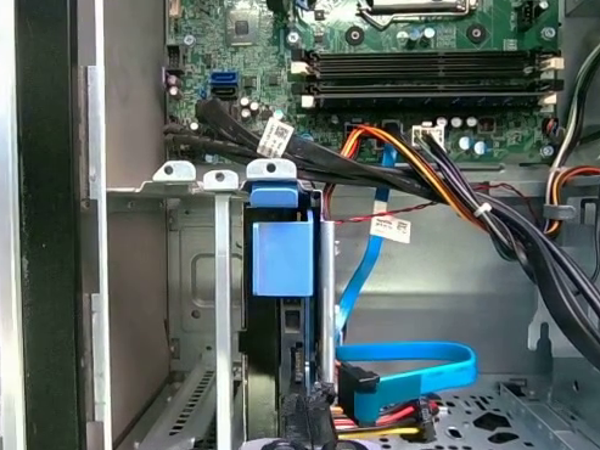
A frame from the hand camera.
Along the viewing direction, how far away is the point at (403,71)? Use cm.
I'd say 29.8cm.
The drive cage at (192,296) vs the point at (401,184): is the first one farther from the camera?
yes
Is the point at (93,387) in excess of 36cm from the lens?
no
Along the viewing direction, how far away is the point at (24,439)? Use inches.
6.1in from the camera.
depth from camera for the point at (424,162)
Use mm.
The point at (424,162) sits about 256mm away.
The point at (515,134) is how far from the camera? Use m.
Estimated at 0.306m.
